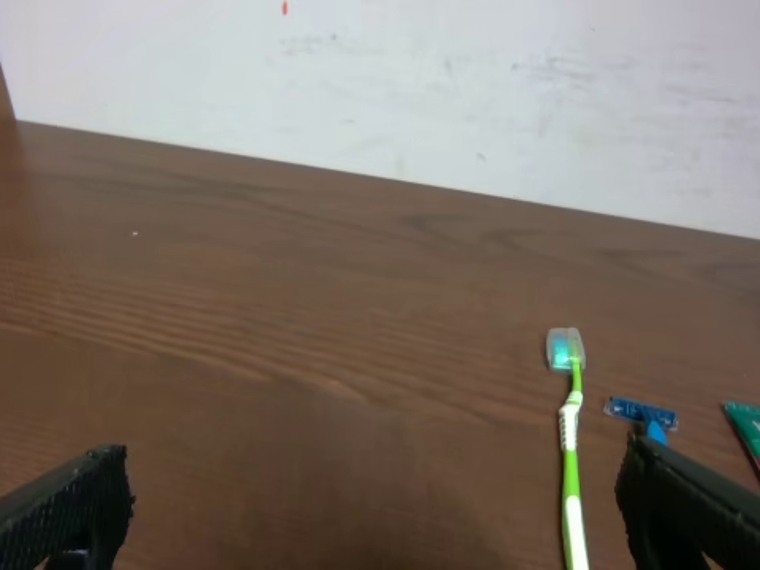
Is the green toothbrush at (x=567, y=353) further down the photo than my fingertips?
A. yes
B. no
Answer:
B
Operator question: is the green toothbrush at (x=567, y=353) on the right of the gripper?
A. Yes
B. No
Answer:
A
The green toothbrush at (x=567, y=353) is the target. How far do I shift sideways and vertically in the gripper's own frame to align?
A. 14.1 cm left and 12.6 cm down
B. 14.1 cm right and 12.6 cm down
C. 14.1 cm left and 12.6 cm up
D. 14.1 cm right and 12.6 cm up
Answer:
B
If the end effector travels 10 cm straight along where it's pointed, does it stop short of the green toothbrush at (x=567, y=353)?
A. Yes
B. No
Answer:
A
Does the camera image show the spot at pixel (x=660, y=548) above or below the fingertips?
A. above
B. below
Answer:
B
